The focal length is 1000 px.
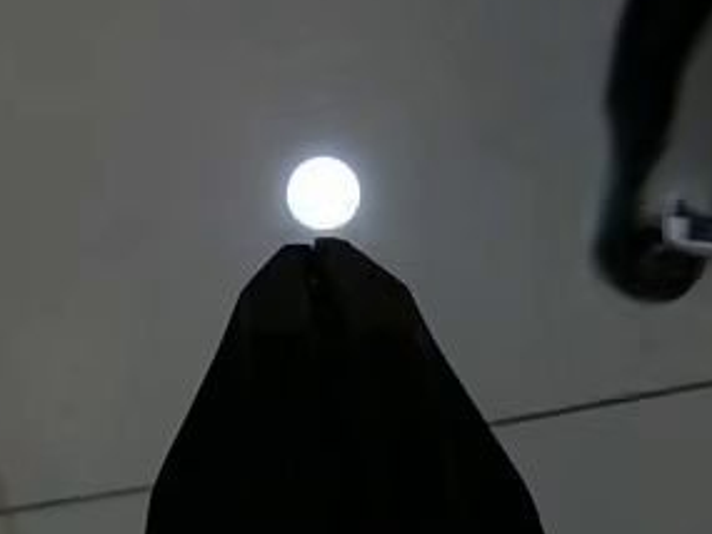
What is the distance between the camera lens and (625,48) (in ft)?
1.831

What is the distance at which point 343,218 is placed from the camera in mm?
606

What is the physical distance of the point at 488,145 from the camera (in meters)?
0.584

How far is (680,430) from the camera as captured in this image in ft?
2.047

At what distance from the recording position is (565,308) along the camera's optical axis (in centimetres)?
60.9

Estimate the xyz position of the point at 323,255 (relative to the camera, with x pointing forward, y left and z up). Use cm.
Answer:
(9.4, 0.3, 0.1)

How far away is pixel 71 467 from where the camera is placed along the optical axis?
68.1cm

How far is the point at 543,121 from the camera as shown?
0.577 metres

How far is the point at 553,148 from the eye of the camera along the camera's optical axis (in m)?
0.582

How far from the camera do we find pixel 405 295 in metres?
0.092
